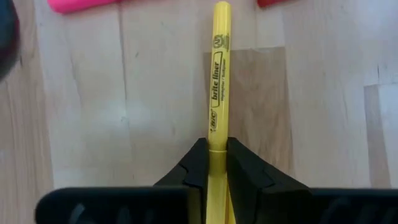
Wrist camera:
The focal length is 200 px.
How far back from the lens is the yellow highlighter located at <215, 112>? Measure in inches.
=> 3.3 in
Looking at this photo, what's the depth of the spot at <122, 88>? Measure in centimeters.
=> 9.1 cm
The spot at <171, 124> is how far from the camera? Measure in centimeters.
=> 9.0 cm
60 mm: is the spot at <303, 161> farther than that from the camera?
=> Yes
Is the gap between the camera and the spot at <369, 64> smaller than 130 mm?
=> Yes
